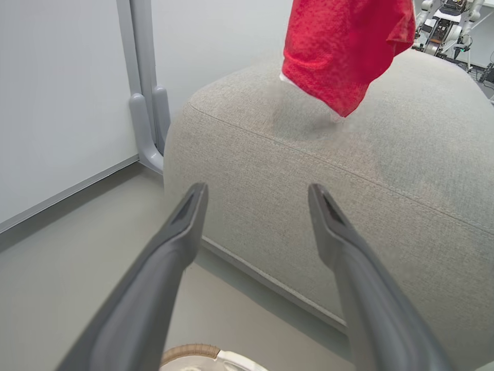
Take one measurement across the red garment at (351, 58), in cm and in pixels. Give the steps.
Actual size ≈ 12.7 cm
Endpoints: (284, 58), (392, 58)
Apparent size = 392 − 284 = 108 px
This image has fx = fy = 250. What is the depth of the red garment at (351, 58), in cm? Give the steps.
Distance from the camera = focal length × actual size / apparent size = 250 × 12.7 / 108 = 29.4 cm
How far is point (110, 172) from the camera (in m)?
0.65
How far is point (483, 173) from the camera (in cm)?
28.3
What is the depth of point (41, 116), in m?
0.45
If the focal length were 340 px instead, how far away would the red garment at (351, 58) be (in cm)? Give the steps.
Distance from the camera = focal length × actual size / apparent size = 340 × 12.7 / 108 = 40.0 cm
